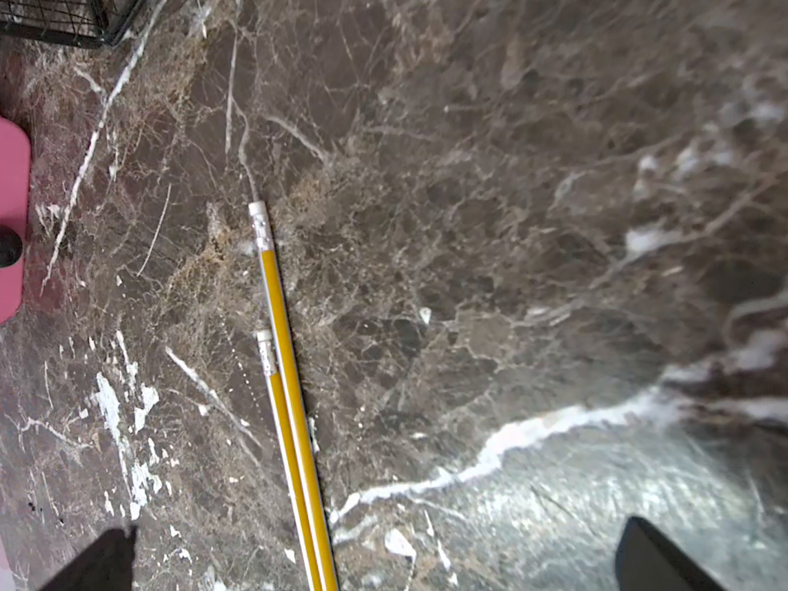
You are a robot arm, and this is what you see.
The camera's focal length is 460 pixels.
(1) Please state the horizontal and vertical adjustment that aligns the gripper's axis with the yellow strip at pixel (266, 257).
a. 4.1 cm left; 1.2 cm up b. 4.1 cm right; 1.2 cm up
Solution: a
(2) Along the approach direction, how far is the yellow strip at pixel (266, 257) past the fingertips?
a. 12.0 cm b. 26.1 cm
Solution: a
